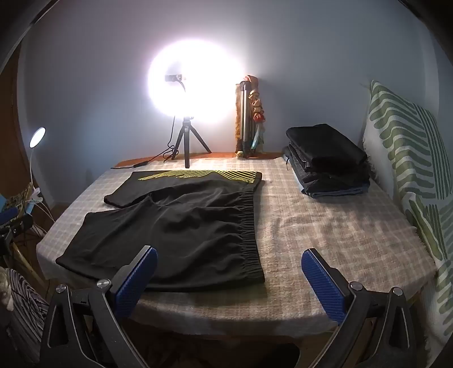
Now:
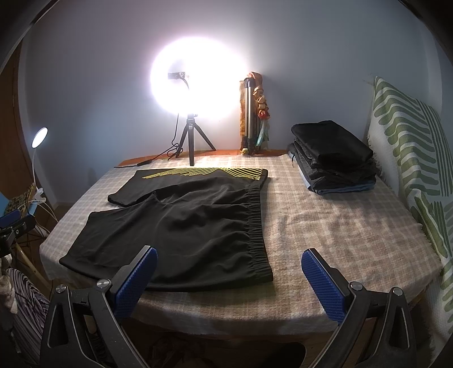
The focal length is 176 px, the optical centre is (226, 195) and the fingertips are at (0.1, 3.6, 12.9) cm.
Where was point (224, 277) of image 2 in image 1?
[218, 279]
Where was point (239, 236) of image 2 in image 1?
[232, 238]
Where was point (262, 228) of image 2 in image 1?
[254, 230]
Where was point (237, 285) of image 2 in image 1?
[230, 286]
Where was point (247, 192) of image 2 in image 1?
[241, 195]
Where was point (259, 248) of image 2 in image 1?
[251, 250]
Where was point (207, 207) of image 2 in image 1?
[201, 210]
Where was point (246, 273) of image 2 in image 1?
[239, 275]
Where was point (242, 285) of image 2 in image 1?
[234, 286]
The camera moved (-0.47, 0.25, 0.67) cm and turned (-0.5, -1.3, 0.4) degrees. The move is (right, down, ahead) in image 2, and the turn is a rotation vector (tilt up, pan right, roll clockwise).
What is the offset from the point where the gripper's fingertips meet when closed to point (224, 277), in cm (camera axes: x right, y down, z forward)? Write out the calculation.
In image 1: (218, 279)
Lens distortion: small
Without the rotation = (218, 279) rotated by (0.5, 1.3, -0.4) degrees = (223, 277)
Parallax in x = 223 - 224 = -1 px, too small to triangulate
Depth by eye ~ 25.3 cm
Right of the camera ~ -0.3 cm
Down from the camera ~ 12.9 cm
From the fingertips = (right, down, depth) - fingertips = (-0.3, 12.9, 25.3) - (0.1, 3.6, 12.9) = (-0.4, 9.3, 12.4) cm
Between the fingers? no
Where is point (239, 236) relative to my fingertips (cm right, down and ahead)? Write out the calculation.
In image 1: (232, 238)
Lens distortion: small
Without the rotation = (232, 238) rotated by (0.5, 1.3, -0.4) degrees = (236, 236)
Parallax in x = 236 - 239 = -3 px, too small to triangulate
Depth by eye ~ 31.4 cm
Right of the camera = (x - centre x) * depth / focal length = (239 - 226) * 31.4 / 176 = 2.3 cm
Down from the camera = (y - centre y) * depth / focal length = (236 - 195) * 31.4 / 176 = 7.3 cm
From the fingertips = (right, down, depth) - fingertips = (2.3, 7.3, 31.4) - (0.1, 3.6, 12.9) = (2.2, 3.7, 18.5) cm
Between the fingers? no
